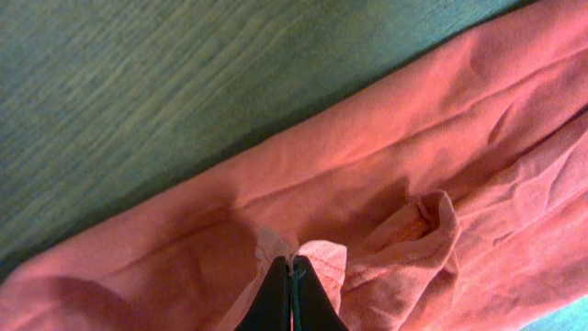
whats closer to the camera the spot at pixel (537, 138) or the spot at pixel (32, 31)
Between the spot at pixel (537, 138) and the spot at pixel (32, 31), the one closer to the camera is the spot at pixel (32, 31).
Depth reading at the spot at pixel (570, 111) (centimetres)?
In camera coordinates, the spot at pixel (570, 111) has a depth of 17.4 cm.
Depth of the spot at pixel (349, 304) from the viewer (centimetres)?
The depth of the spot at pixel (349, 304) is 17.2 cm.
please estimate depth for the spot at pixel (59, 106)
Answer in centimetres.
The image puts the spot at pixel (59, 106) at a depth of 15.3 cm.
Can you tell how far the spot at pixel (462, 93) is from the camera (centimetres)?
Seen from the camera, the spot at pixel (462, 93) lies at a depth of 16.8 cm.
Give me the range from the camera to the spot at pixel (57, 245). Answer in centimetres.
The depth of the spot at pixel (57, 245) is 16.5 cm.
